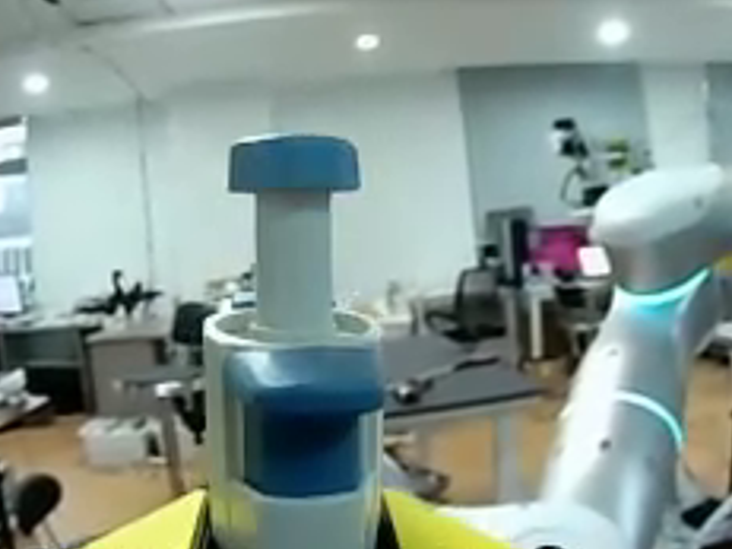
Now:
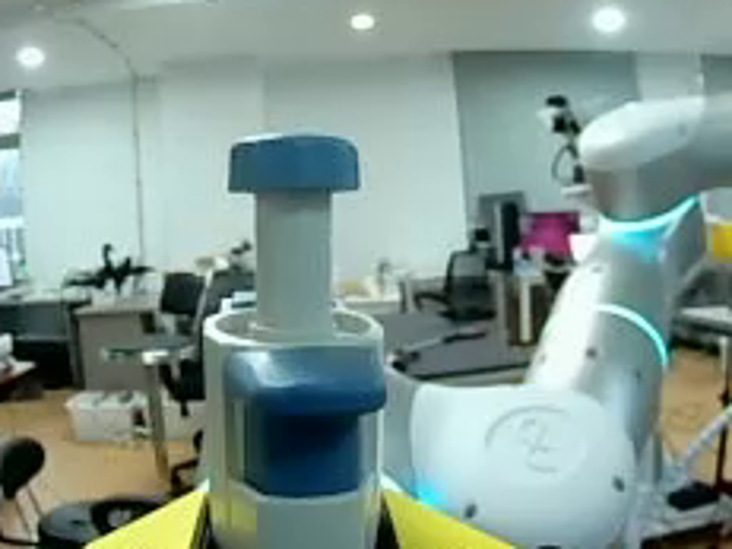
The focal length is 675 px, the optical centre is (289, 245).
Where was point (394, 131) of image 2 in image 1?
[400, 148]
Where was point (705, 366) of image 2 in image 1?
[717, 377]
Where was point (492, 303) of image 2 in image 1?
[503, 319]
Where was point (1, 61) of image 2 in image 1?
[6, 88]
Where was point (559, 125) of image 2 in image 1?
[567, 148]
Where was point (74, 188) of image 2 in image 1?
[82, 213]
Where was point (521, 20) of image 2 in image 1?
[525, 35]
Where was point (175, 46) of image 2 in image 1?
[180, 70]
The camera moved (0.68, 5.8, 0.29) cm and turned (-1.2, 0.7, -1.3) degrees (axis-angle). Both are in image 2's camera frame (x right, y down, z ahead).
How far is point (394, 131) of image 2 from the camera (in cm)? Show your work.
In image 1: (400, 148)
Lens distortion: small
Without the rotation = (400, 148) rotated by (1.2, -0.7, 1.3) degrees = (394, 136)
Parallax in y = 136 - 131 = 5 px, too small to triangulate
Depth: about 536.9 cm
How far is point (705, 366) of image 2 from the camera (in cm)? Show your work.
In image 1: (717, 377)
Lens distortion: too large to triangulate
Depth: about 418.2 cm
